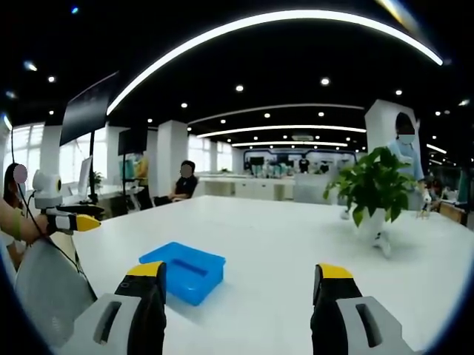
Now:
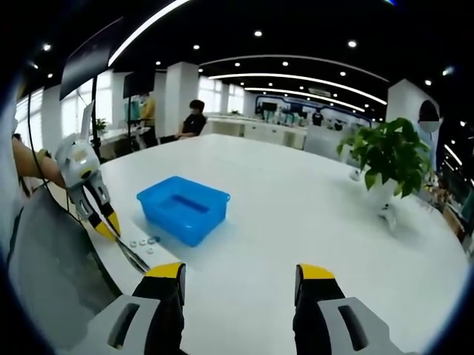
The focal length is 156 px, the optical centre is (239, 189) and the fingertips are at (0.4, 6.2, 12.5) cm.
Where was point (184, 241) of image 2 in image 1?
[186, 301]
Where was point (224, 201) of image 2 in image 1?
[221, 264]
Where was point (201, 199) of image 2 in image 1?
[199, 263]
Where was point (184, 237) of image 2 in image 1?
[186, 298]
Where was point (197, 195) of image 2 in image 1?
[195, 260]
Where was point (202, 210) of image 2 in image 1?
[201, 273]
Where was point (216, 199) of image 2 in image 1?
[213, 263]
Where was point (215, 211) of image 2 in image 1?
[213, 273]
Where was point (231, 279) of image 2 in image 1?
[233, 331]
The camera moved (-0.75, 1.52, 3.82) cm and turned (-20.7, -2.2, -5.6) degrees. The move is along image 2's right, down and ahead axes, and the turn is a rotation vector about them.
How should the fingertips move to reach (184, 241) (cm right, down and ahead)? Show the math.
Same point in image 1: (186, 301)
Lens distortion: too large to triangulate
Depth by eye ≈ 25.3 cm
Right of the camera ≈ -9.7 cm
Down from the camera ≈ 9.2 cm
Offset = (right, down, depth) − fingertips = (-9.7, 9.2, 25.3) − (0.4, 6.2, 12.5) = (-10.1, 3.0, 12.8) cm
Is that point where the fingertips would close? no
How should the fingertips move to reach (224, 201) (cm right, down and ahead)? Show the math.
Same point in image 1: (221, 264)
Lens distortion: small
Without the rotation = (221, 264) rotated by (20.7, 2.2, 5.6) degrees = (225, 201)
Shift in x = 225 − 224 = 1 px, too small to triangulate
Depth by eye ≈ 28.8 cm
Right of the camera ≈ -2.6 cm
Down from the camera ≈ 2.2 cm
Offset = (right, down, depth) − fingertips = (-2.6, 2.2, 28.8) − (0.4, 6.2, 12.5) = (-3.0, -4.0, 16.3) cm
Is that point where the fingertips would close? no
